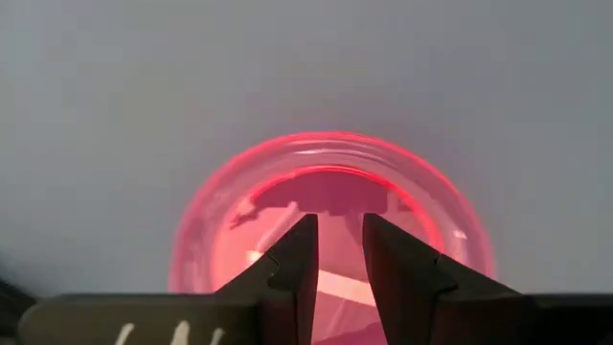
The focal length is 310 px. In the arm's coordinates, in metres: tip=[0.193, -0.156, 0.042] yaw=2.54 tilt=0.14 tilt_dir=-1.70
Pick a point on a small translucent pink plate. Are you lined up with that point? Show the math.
Small translucent pink plate: at (330, 192)
Going straight down, the gripper lands at: (335, 189)
Error right in the picture ≈ -0.002 m
Error up in the picture ≈ -0.002 m
Picture right, in the arm's axes = (cos(yaw), sin(yaw)) = (cos(2.54), sin(2.54)) = (-0.824, 0.566)
Picture up, in the arm's axes = (-sin(yaw), cos(yaw)) = (-0.566, -0.824)
Move = error right × picture right + error up × picture up = -0.002 × (-0.824, 0.566) + (-0.002) × (-0.566, -0.824) = (0.003, 0.001) m
Goal = tip + move = (0.193, -0.156) + (0.003, 0.001) = (0.196, -0.155) m
Distance to move = √(0.003² + 0.001²) = 0.003 m
Lined up (within 0.02 m)? 0.003 < 0.02, so yes
